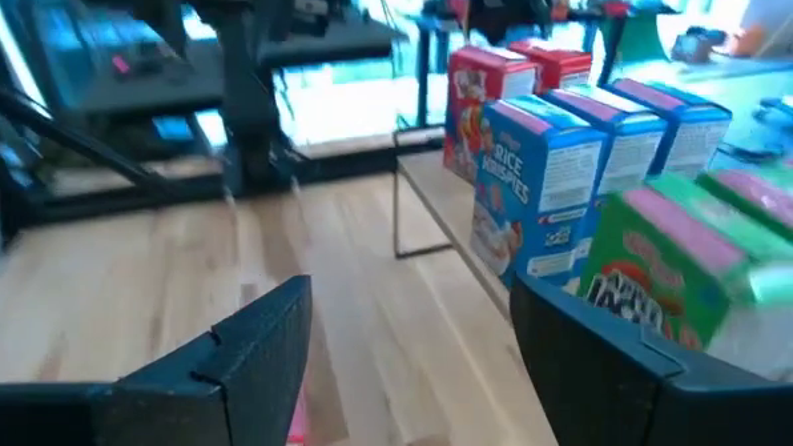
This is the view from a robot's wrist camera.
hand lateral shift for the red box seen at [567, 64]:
162 millimetres to the right
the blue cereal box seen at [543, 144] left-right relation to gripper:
Right
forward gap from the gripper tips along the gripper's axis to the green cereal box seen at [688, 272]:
49 millimetres
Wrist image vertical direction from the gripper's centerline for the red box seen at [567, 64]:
Up
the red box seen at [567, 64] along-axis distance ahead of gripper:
317 millimetres
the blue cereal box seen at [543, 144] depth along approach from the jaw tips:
148 millimetres
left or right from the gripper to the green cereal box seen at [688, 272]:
Right
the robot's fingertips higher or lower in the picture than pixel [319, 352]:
Higher
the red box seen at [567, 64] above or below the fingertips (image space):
Above
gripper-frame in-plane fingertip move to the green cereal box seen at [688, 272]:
107 millimetres to the right / 21 millimetres down
